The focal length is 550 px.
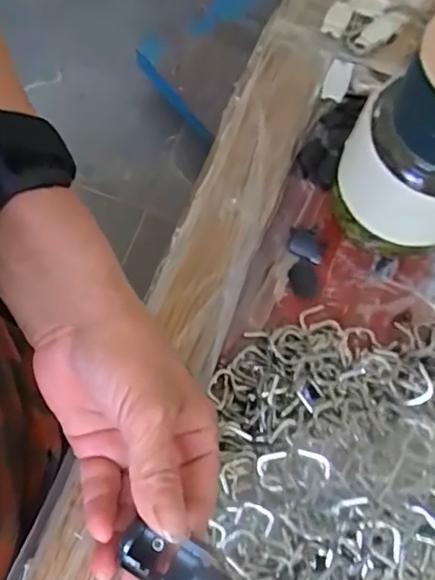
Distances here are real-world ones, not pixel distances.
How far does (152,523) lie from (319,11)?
330 millimetres

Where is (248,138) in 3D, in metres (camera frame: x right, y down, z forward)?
(0.015, -0.081, 0.340)

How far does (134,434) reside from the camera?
201mm

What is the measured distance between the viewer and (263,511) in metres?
0.25

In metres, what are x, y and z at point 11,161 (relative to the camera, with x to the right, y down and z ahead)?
(-0.084, -0.050, 0.230)

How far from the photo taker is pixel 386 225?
1.006ft

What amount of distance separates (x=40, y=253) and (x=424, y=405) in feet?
0.63

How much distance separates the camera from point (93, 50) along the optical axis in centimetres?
162.9

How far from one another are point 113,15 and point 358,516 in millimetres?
1610

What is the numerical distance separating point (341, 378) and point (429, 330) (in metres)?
0.08

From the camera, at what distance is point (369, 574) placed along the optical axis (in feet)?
0.74

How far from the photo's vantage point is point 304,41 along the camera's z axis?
381mm

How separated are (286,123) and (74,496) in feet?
0.82

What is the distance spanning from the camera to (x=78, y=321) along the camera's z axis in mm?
215

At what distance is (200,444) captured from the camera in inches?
8.88

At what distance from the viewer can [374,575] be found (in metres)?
0.22

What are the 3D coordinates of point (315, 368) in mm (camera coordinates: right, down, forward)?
(49, 43, 284)
